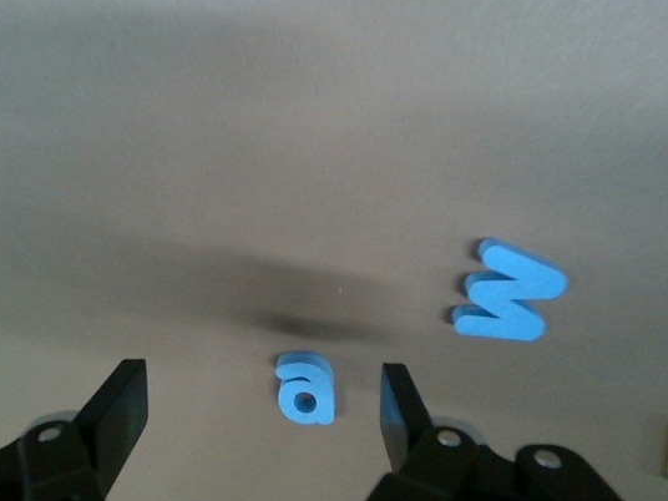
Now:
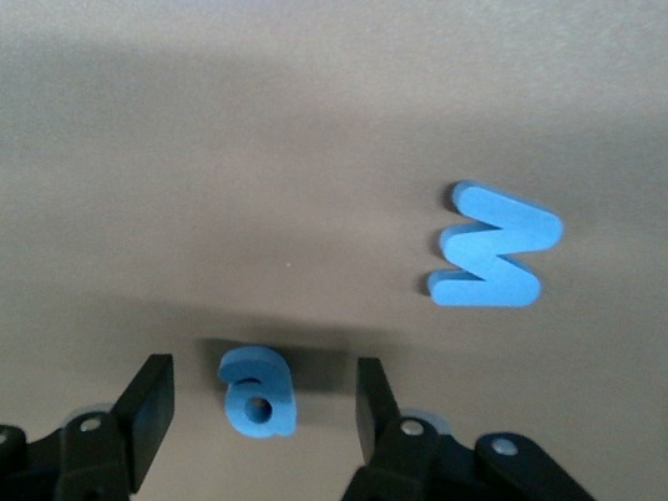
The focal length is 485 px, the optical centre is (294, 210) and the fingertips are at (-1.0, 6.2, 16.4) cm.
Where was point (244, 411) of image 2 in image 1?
[293, 402]
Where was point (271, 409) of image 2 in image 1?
[316, 403]
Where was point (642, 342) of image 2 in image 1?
[627, 376]
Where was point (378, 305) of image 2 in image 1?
[410, 327]
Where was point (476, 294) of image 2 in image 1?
[492, 328]
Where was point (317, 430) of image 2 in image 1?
[351, 421]
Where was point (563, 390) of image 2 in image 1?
[559, 409]
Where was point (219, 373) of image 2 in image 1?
[277, 371]
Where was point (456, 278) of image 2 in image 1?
[476, 314]
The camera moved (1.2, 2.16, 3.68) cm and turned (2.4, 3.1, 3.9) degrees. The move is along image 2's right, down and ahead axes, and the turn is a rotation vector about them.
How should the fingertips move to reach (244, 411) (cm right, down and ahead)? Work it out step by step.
Match in image 1: (293, 402)
Lens distortion: small
Without the rotation = (293, 402) rotated by (-2.4, -3.1, -3.9) degrees = (281, 427)
Shift in x = 281 - 244 = 37 px
Pixels from centre = 281 - 294 = -13 px
Depth = (focal length × move right - pixels from centre × move ahead) / shift = (485 × 1.2 - (-13) × 3.68) / 37 = (582 - (-47.84)) / 37 = 629.84 / 37 = 17.0 cm
Right of the camera = (x - centre x) × depth / focal length = (244 - 294) × 17.0 / 485 = -1.8 cm
Down from the camera = (y - centre y) × depth / focal length = (411 - 210) × 17.0 / 485 = 7.0 cm
Offset = (right, down, depth) - fingertips = (-1.8, 7.0, 17.0) - (-1.0, 6.2, 16.4) = (-0.8, 0.8, 0.6) cm
Is that point where the fingertips would close? yes
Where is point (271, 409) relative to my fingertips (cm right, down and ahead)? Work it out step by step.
Match in image 1: (316, 403)
Lens distortion: small
Without the rotation = (316, 403) rotated by (-2.4, -3.1, -3.9) degrees = (304, 425)
Shift in x = 304 - 271 = 33 px
Pixels from centre = 304 - 294 = 10 px
Depth = (focal length × move right - pixels from centre × move ahead) / shift = (485 × 1.2 - 10 × 3.68) / 33 = (582 - 36.8) / 33 = 545.2 / 33 = 16.5 cm
Right of the camera = (x - centre x) × depth / focal length = (271 - 294) × 16.5 / 485 = -0.8 cm
Down from the camera = (y - centre y) × depth / focal length = (409 - 210) × 16.5 / 485 = 6.8 cm
Offset = (right, down, depth) - fingertips = (-0.8, 6.8, 16.5) - (-1.0, 6.2, 16.4) = (0.2, 0.6, 0.1) cm
Is that point where the fingertips would close? yes
